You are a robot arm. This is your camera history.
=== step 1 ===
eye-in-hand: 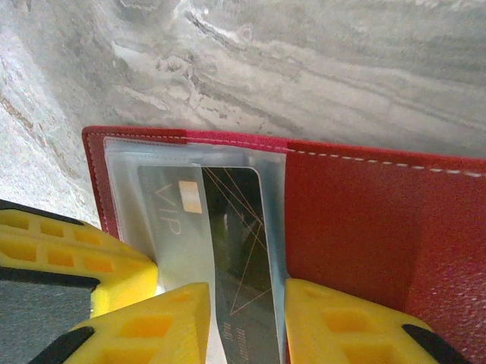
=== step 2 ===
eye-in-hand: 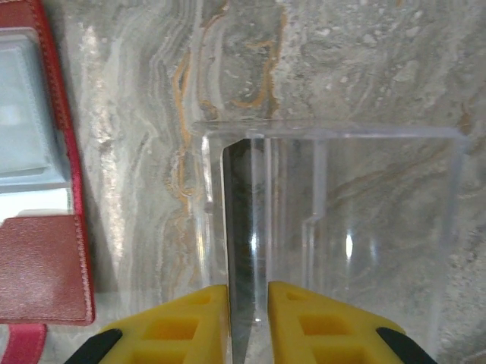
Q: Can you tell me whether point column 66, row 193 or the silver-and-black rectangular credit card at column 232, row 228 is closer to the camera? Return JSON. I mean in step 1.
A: {"estimate": "silver-and-black rectangular credit card at column 232, row 228"}
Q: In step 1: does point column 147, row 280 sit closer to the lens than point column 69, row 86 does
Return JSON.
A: {"estimate": true}
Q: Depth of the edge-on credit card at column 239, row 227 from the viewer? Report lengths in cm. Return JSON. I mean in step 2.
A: {"estimate_cm": 14.0}
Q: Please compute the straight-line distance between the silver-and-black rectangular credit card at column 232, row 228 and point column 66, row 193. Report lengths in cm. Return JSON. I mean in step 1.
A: {"estimate_cm": 13.8}
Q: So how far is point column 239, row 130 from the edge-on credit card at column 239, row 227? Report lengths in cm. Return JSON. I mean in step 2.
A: {"estimate_cm": 4.6}
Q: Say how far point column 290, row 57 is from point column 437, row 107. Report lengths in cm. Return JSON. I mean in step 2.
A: {"estimate_cm": 6.6}
